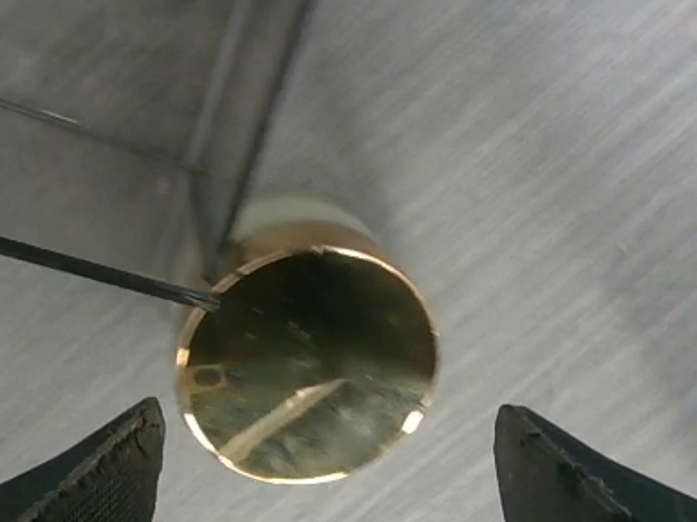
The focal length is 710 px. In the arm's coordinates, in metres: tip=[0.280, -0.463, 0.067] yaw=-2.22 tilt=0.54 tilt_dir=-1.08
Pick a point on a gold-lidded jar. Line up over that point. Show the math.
Gold-lidded jar: pixel (307, 374)
Going straight down, the gripper lands at: (334, 409)
Error right in the picture ≈ -0.006 m
Error up in the picture ≈ 0.009 m
Picture right, in the arm's axes = (cos(yaw), sin(yaw)) = (cos(-2.22), sin(-2.22)) = (-0.605, -0.797)
Picture up, in the arm's axes = (-sin(yaw), cos(yaw)) = (0.797, -0.605)
Move = error right * picture right + error up * picture up = -0.006 * (-0.605, -0.797) + 0.009 * (0.797, -0.605) = (0.011, -0.001) m
New position = tip + move = (0.280, -0.463) + (0.011, -0.001) = (0.291, -0.464) m
Distance to move = sqrt(0.011^2 + (-0.001)^2) = 0.011 m
Lined up already (within 0.02 m)? 0.011 < 0.02, so yes
